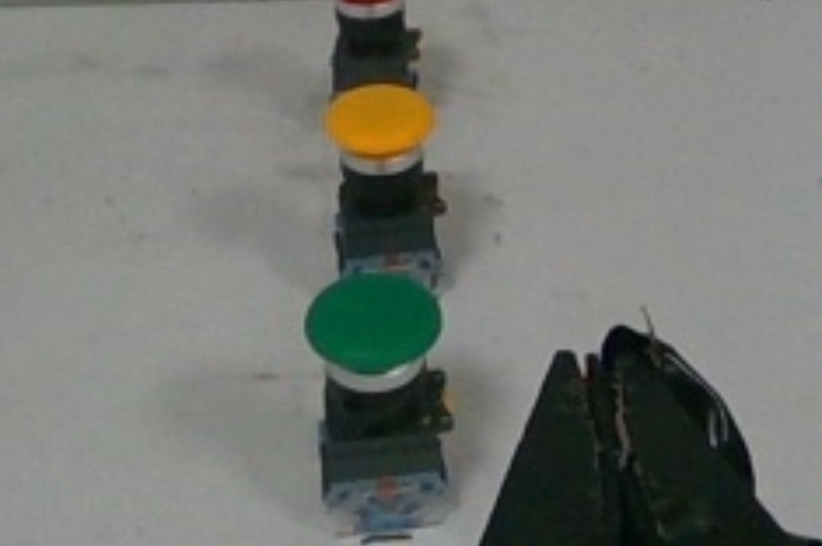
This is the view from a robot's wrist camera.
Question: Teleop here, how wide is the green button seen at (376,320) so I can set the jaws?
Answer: 1.4 inches

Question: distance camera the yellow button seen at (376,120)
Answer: 18.5 inches

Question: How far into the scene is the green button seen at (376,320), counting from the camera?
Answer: 15.0 inches

